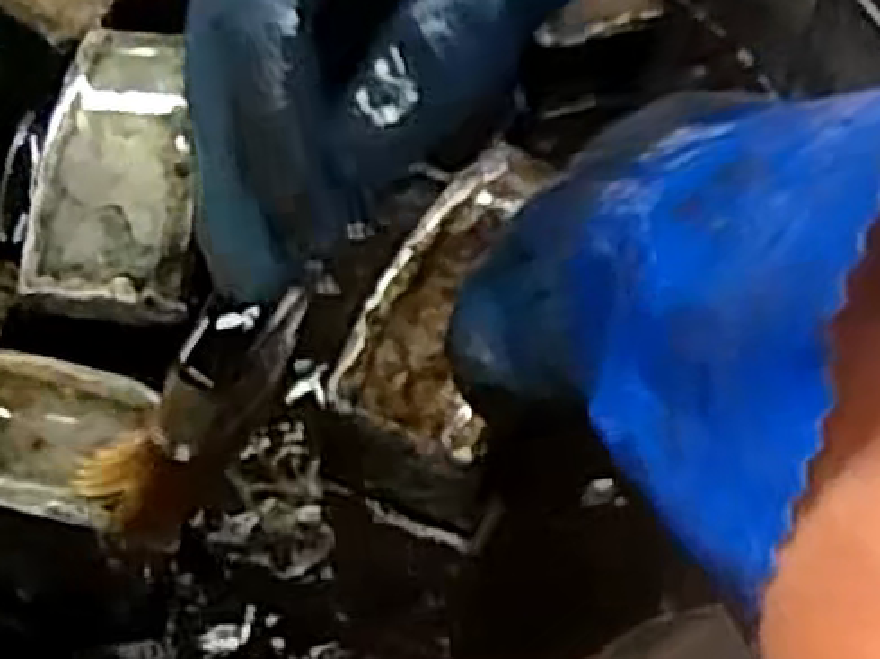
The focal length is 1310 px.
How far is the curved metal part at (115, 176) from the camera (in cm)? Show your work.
Endpoints: (128, 32), (99, 320)
Actual size ≈ 11.4 cm
Size in pixels = √((128 - 99)² + (320 - 32)²) = 289 px
Distance = focal length × actual size / size in pixels = 1310 × 11.4 / 289 = 51.7 cm
